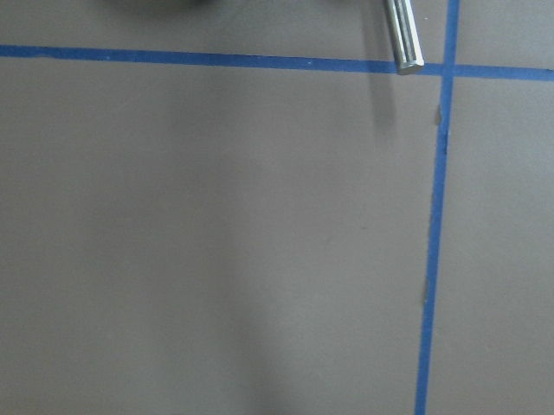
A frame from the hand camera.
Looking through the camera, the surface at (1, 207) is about 34.6 cm away.
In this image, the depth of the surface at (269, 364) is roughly 35.9 cm.
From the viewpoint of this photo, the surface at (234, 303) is 35.4 cm away.
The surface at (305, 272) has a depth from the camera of 35.3 cm.
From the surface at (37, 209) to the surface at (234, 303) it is 18.9 cm.
